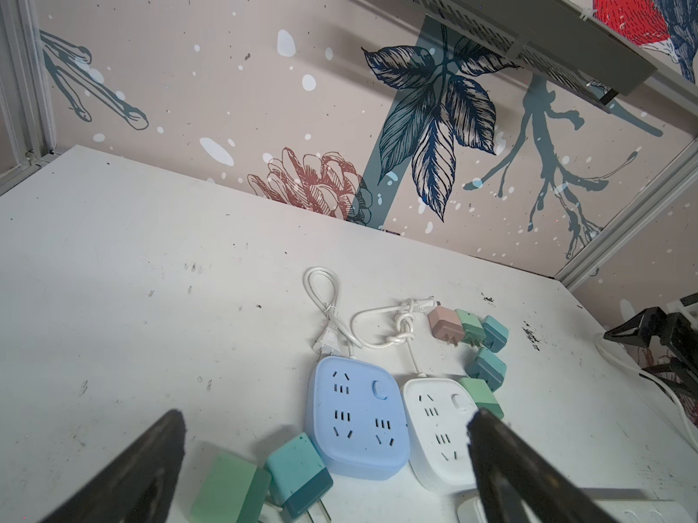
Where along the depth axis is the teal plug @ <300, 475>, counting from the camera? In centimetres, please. Roughly 23 cm.
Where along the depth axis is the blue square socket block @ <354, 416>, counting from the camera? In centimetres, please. Roughly 28 cm.
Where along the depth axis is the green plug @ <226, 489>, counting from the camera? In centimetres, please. Roughly 20 cm.
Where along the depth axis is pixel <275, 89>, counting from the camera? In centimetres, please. Roughly 48 cm.
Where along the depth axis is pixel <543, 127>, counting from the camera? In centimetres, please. Roughly 61 cm.
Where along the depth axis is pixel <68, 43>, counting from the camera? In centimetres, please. Roughly 39 cm.
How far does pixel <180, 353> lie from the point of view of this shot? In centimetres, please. Maybe 28 cm.
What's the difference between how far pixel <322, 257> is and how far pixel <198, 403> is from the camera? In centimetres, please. Around 23 cm deeper.
